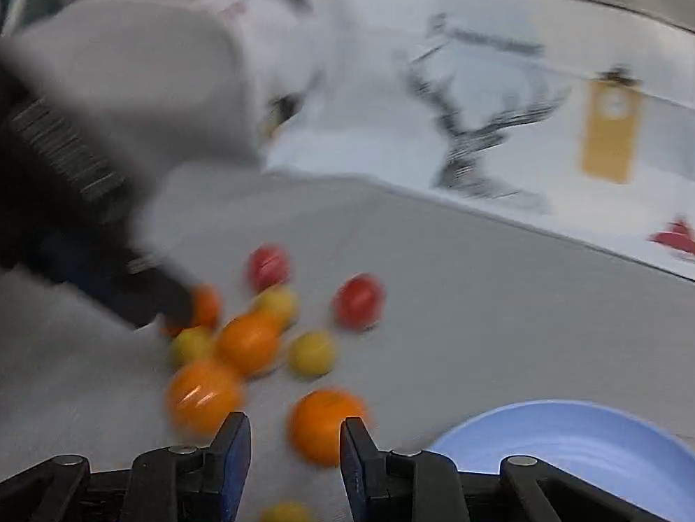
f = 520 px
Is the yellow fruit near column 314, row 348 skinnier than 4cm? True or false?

true

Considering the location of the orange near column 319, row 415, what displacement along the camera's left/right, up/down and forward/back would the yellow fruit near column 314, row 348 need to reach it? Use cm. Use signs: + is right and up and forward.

+0.0, -2.7, -4.9

